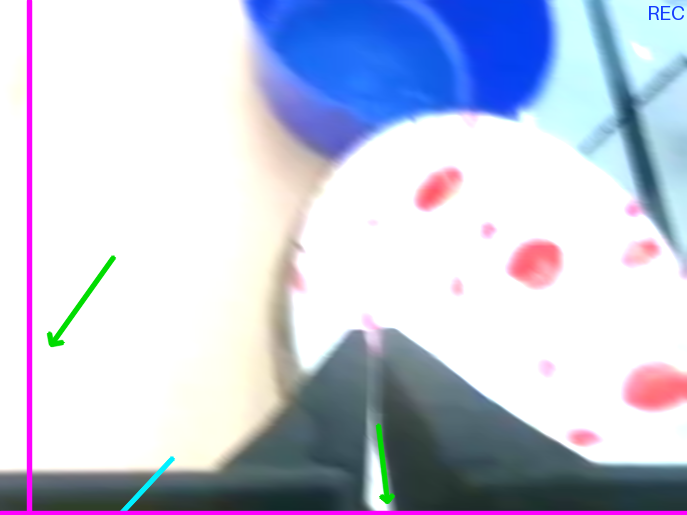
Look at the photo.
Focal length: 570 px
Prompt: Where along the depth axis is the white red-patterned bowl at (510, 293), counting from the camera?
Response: 182 millimetres

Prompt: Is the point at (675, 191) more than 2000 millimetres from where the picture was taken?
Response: no

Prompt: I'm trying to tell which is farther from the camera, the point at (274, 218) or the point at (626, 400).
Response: the point at (274, 218)

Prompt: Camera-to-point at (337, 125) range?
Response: 198 millimetres

